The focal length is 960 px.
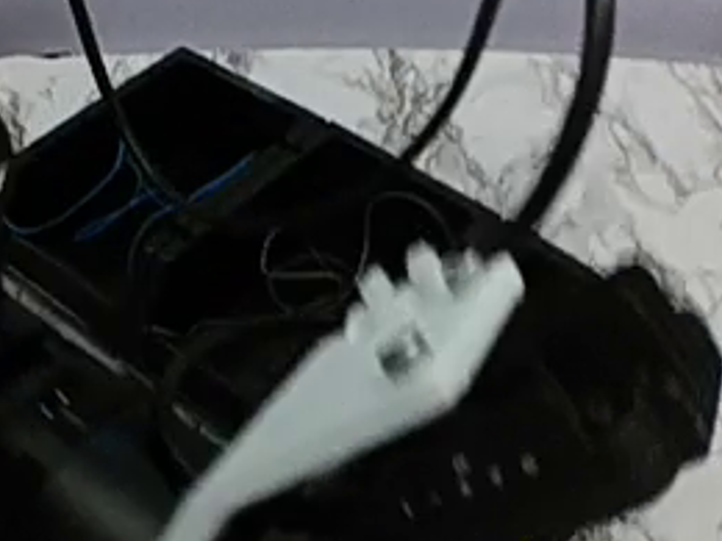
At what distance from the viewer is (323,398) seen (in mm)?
135

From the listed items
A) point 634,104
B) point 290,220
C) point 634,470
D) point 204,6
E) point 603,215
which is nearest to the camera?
point 634,470

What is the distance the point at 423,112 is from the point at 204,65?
0.180 meters

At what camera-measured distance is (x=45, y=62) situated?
0.716 meters

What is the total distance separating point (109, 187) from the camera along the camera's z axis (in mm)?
567

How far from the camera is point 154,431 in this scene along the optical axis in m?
0.179

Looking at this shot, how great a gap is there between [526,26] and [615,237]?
0.910 ft

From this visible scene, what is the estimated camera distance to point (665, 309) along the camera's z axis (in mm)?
125

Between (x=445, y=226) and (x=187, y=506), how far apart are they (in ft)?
1.283

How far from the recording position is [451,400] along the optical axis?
0.120m

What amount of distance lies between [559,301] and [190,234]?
1.250ft

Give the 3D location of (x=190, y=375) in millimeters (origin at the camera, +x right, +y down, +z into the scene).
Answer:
(-86, 53, 473)

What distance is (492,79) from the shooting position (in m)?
0.731

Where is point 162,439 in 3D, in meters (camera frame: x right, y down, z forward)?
(-0.038, 0.032, 0.177)

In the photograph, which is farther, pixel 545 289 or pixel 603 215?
pixel 603 215

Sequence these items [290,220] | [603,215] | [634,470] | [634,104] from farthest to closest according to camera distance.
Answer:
[634,104]
[603,215]
[290,220]
[634,470]

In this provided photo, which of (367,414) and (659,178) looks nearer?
(367,414)

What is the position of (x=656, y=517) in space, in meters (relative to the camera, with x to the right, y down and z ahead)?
(0.161, 0.128, 0.486)

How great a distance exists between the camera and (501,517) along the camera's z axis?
0.412ft

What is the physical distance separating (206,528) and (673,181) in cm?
58.6

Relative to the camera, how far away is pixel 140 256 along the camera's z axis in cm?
48.2

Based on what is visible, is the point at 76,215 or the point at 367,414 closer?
the point at 367,414
